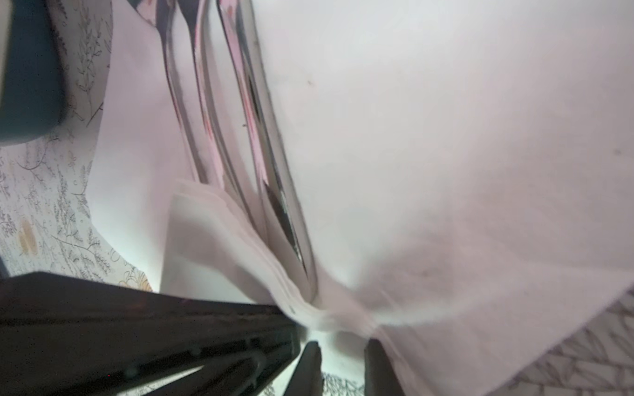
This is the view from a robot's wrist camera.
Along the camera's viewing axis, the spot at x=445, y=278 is 7.6 centimeters out.
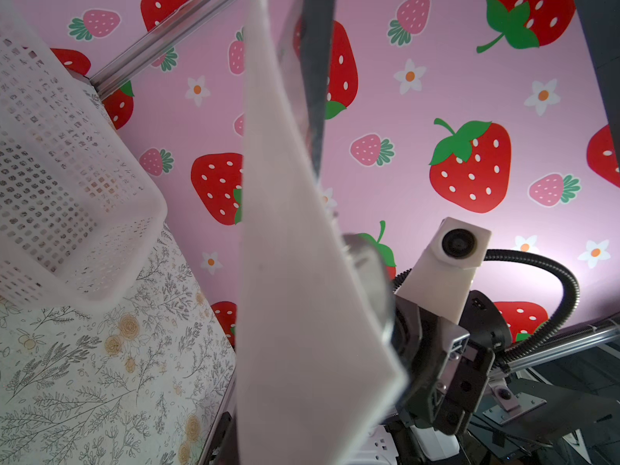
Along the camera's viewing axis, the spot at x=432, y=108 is 60.7 centimeters out.
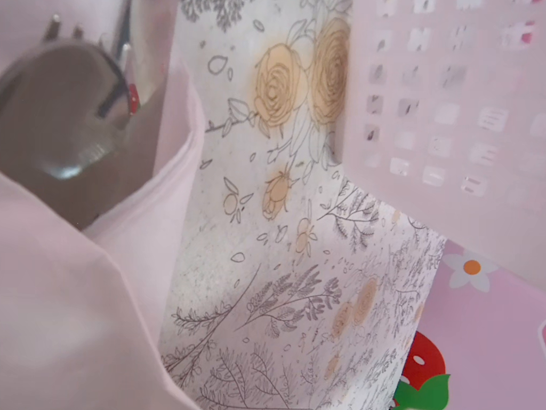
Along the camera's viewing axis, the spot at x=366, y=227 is 26.0 centimeters out.
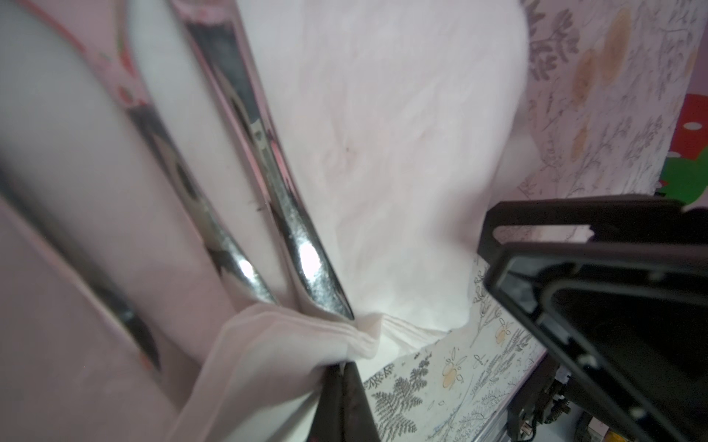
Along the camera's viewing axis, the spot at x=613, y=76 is 16.4 centimeters out.
